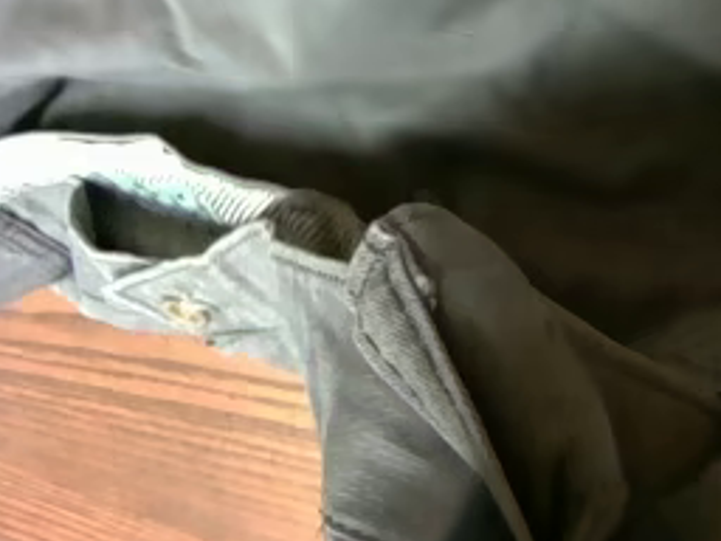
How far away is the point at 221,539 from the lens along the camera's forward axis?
1.479 feet

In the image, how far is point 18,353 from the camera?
44.7 centimetres

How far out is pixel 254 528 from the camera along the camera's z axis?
1.425 feet

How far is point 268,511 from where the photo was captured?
1.388 feet

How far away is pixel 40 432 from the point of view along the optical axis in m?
0.472

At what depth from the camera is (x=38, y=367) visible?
446mm

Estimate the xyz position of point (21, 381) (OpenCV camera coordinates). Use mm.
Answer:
(-148, 48, 458)

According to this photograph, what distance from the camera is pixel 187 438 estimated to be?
423 millimetres

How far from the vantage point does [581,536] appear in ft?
0.248

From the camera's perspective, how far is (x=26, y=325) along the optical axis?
1.421 feet
